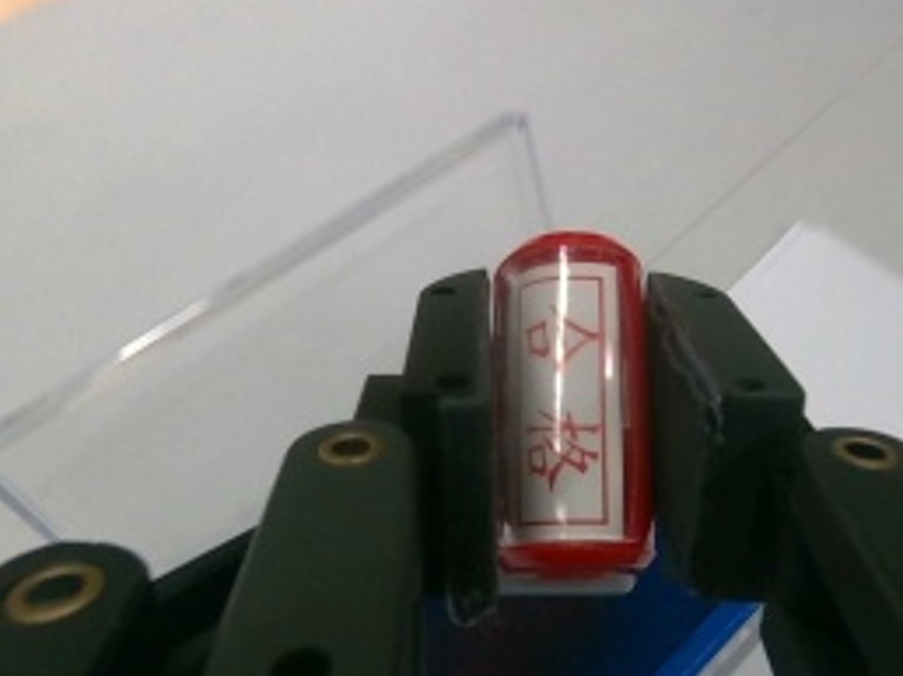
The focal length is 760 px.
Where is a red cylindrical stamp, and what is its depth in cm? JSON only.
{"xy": [568, 281], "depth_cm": 10.8}
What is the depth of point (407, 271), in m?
0.27
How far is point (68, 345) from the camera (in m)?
0.26
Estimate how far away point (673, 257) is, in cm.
27.9
